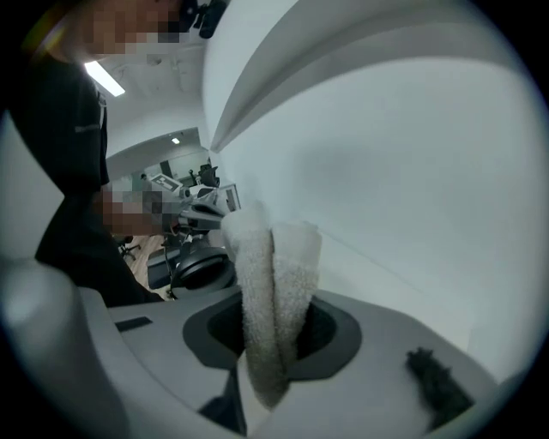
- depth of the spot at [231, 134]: 1279 mm.
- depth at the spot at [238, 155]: 1283 mm.
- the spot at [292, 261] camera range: 75 mm.
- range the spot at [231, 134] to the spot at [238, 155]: 304 mm.
